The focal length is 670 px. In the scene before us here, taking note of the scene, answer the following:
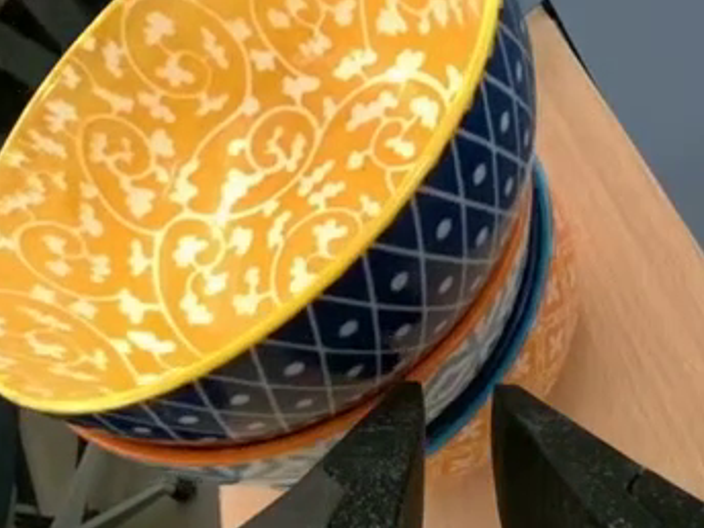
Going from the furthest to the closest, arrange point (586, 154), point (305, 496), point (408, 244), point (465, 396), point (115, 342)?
point (586, 154), point (115, 342), point (465, 396), point (408, 244), point (305, 496)

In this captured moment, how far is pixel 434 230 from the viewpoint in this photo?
0.299ft

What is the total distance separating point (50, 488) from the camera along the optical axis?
2150mm

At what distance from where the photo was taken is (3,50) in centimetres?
21.6

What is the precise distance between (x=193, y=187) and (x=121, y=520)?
1.839 meters

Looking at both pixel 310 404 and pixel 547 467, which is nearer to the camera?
pixel 547 467

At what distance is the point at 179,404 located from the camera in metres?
0.094

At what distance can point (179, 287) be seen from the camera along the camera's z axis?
0.167 m

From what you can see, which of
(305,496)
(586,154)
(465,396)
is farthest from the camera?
(586,154)

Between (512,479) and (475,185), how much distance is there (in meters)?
0.041

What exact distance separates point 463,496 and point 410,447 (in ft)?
0.445

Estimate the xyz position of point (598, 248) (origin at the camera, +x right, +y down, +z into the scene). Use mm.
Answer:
(82, -5, 214)

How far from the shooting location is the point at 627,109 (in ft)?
1.379

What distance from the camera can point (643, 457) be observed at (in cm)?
17.5

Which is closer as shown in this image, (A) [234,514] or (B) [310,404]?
(B) [310,404]

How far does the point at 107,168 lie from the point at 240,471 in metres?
0.096

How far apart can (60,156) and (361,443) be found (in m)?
0.125

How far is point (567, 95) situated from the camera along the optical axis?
252 mm

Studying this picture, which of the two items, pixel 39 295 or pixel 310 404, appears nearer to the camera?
pixel 310 404

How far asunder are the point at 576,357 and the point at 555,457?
0.137m

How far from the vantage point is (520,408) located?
89mm

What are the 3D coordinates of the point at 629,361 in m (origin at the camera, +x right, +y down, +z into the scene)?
(0.083, 0.029, 0.191)

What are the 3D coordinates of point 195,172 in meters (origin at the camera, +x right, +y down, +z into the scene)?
(-0.041, -0.024, 0.179)
